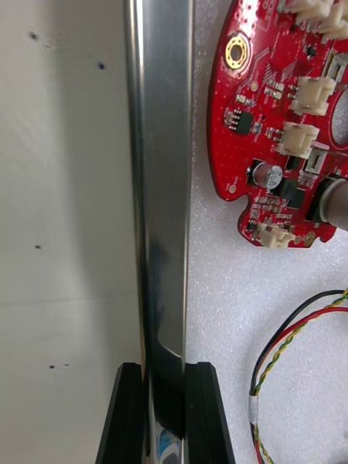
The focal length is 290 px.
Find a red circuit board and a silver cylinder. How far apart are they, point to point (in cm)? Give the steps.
Red circuit board: pixel (277, 48), depth ≈ 9.9 cm
Silver cylinder: pixel (333, 205), depth ≈ 12.7 cm
Gap in the image plane ≈ 6.3 cm
Depth gap = 12.7 − 9.9 = 2.8 cm
Distance = √(gap in the image plane² + depth gap²) = √(6.3² + 2.8²) = 6.9 cm
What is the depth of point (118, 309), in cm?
13.2
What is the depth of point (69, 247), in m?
0.114
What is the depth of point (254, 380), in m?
0.181
